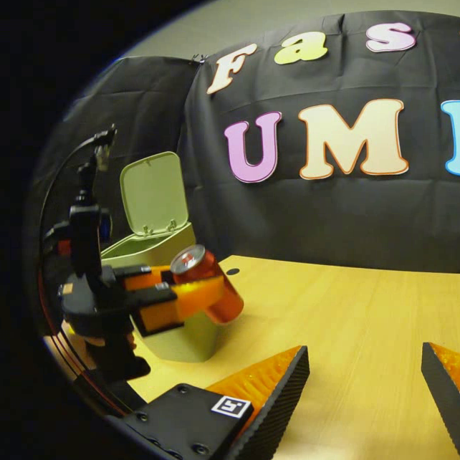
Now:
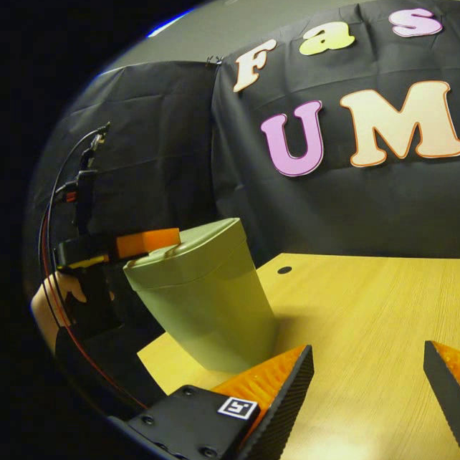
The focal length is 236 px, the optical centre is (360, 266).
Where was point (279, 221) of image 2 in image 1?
[231, 224]
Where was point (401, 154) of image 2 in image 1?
[347, 169]
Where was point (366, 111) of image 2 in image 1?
[320, 125]
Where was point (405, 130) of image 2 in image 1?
[353, 147]
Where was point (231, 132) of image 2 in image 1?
[198, 133]
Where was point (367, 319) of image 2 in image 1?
[299, 321]
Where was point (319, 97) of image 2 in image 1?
[281, 108]
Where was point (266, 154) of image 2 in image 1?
[226, 159]
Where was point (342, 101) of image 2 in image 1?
[301, 114]
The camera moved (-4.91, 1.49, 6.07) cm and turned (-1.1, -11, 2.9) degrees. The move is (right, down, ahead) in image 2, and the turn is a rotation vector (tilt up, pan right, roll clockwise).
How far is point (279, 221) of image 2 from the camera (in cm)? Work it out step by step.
Same point in image 1: (231, 224)
Lens distortion: too large to triangulate
Depth by eye ≈ 90.5 cm
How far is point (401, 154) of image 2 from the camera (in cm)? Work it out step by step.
Same point in image 1: (347, 169)
Lens distortion: too large to triangulate
Depth by eye ≈ 61.9 cm
